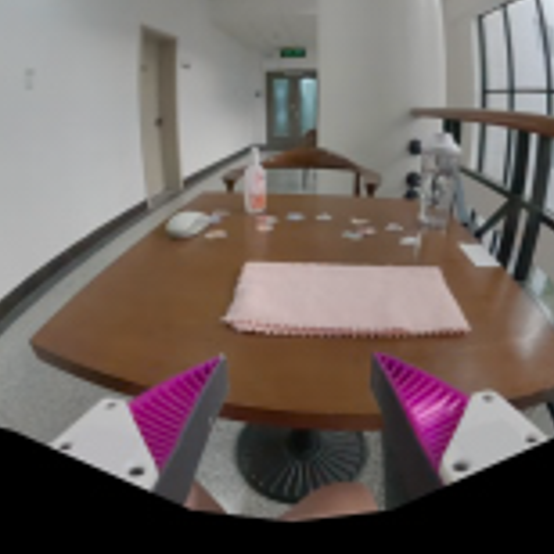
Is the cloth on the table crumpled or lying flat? The cloth is lying flat on the table.
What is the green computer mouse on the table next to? The mouse-shaped object on the table is white, not green, and it is next to some small scattered pieces.
How much distance separates the camera from the pale pink towel at x=347, y=296? Give it in centimeters. A rough figure will do. 38
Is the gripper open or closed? It is open.
